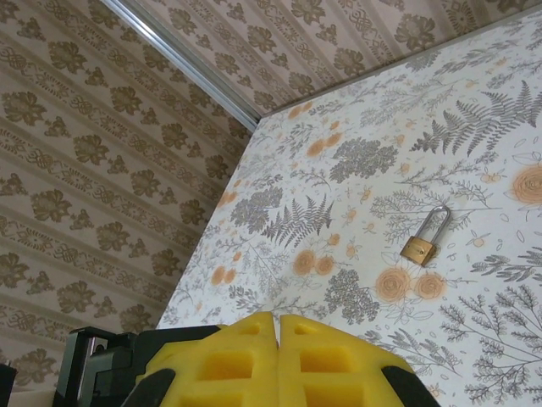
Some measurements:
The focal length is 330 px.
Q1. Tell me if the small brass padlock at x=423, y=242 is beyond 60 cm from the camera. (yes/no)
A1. No

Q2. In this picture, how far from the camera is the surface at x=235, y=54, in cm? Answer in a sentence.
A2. Measured from the camera, the surface at x=235, y=54 is 78.2 cm away.

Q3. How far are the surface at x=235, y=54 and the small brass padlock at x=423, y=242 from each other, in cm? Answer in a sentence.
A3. The distance from the surface at x=235, y=54 to the small brass padlock at x=423, y=242 is 63.2 cm.

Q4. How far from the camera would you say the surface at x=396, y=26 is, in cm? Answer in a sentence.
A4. From the viewpoint of this photo, the surface at x=396, y=26 is 56.5 cm away.

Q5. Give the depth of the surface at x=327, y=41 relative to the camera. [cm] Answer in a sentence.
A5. The camera is separated from the surface at x=327, y=41 by 64.9 cm.

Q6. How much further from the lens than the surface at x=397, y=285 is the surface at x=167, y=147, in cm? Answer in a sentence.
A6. Compared with the surface at x=397, y=285, the surface at x=167, y=147 is farther from the lens by 45.0 cm.

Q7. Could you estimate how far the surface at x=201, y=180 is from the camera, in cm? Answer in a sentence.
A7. From the viewpoint of this photo, the surface at x=201, y=180 is 86.9 cm away.

